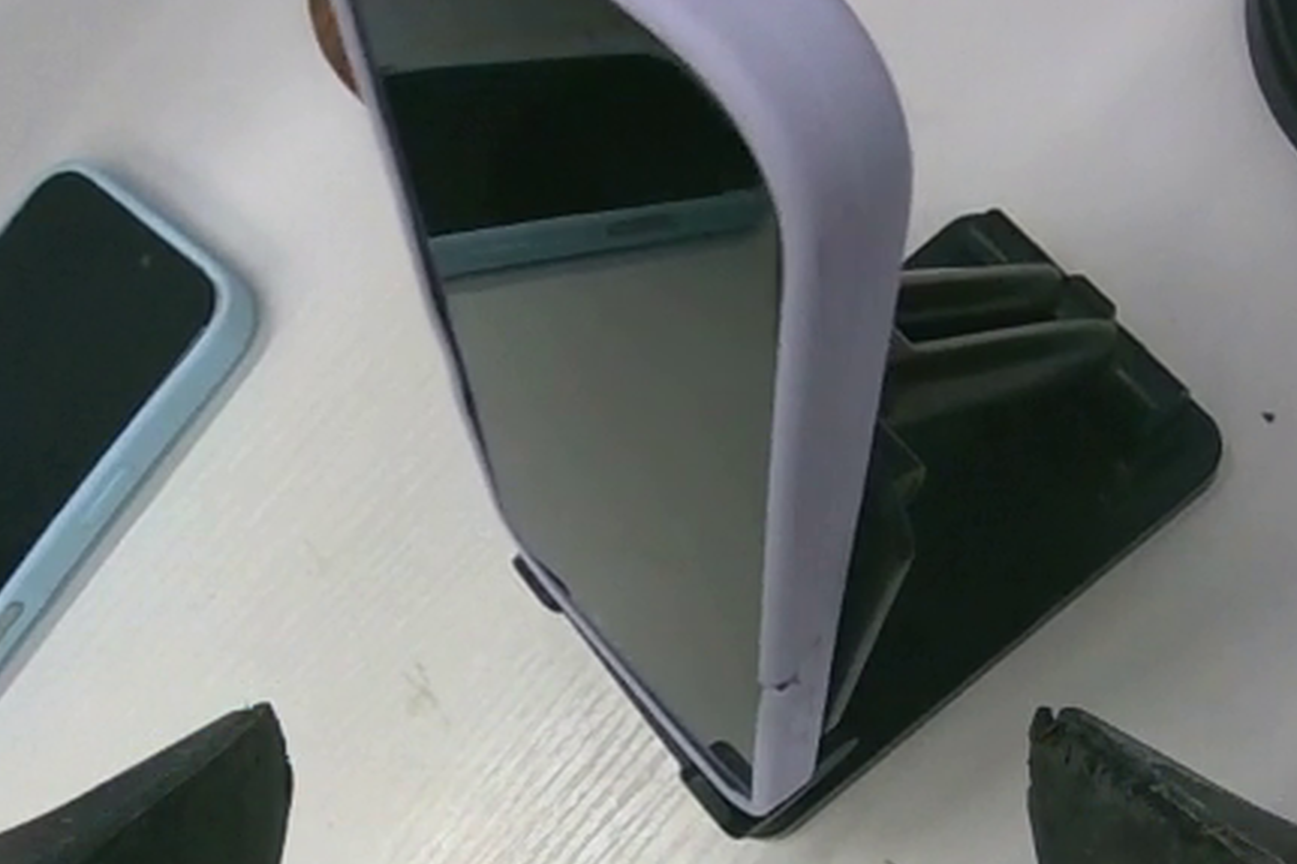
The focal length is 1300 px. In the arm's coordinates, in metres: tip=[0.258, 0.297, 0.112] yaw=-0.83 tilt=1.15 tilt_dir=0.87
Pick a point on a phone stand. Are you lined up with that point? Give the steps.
Phone stand: pixel (1051, 447)
Where the gripper would land, going straight down: (740, 775)
Offset right in the picture ~ 0.050 m
Offset up in the picture ~ 0.063 m
Picture right, in the arm's axes = (cos(yaw), sin(yaw)) = (cos(-0.83), sin(-0.83)) = (0.675, -0.738)
Picture up, in the arm's axes = (-sin(yaw), cos(yaw)) = (0.738, 0.675)
Move = offset right * picture right + offset up * picture up = 0.050 * (0.675, -0.738) + 0.063 * (0.738, 0.675) = (0.080, 0.006) m
Target = tip + move = (0.258, 0.297) + (0.080, 0.006) = (0.338, 0.303) m
Length of the move = sqrt(0.080**2 + 0.006**2) = 0.080 m
Lined up (within 0.02 m)? 0.080 >= 0.02, so no
